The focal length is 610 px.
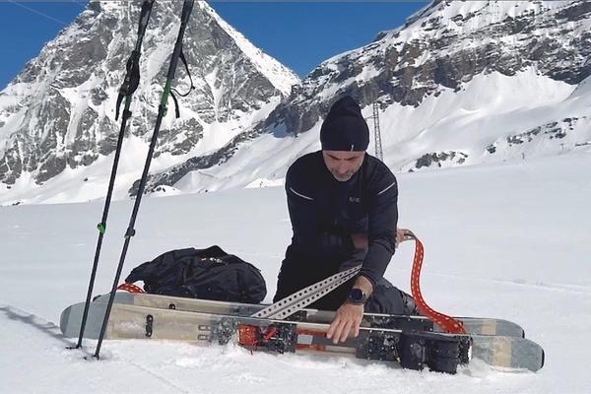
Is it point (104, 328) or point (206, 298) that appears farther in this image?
point (206, 298)

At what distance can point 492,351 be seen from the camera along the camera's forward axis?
11.7 ft

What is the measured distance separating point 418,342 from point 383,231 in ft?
2.48

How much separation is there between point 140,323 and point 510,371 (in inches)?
88.6

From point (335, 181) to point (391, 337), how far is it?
1.12 metres

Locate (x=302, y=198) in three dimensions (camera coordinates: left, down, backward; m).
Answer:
(-0.05, 0.01, -4.27)

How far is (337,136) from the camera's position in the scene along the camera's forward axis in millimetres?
3943

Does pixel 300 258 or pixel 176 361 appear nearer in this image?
pixel 176 361

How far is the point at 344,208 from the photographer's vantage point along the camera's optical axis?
421 cm

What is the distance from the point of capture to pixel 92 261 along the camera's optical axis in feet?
28.1

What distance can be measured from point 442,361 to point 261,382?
106cm

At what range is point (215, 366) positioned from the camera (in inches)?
135

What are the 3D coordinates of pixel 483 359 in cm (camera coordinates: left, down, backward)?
(-110, 95, -359)

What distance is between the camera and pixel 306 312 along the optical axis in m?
4.21

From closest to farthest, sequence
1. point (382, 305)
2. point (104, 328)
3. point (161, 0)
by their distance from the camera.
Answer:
point (161, 0) → point (104, 328) → point (382, 305)

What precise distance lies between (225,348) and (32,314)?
1.78 m

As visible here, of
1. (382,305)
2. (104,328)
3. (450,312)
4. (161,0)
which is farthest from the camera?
(450,312)

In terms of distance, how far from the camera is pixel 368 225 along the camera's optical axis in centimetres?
410

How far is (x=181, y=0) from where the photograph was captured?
10.7ft

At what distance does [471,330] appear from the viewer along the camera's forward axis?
13.7 feet

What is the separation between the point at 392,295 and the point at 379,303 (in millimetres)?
191

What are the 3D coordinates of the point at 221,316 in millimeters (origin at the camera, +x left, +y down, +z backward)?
(462, 744, -3797)
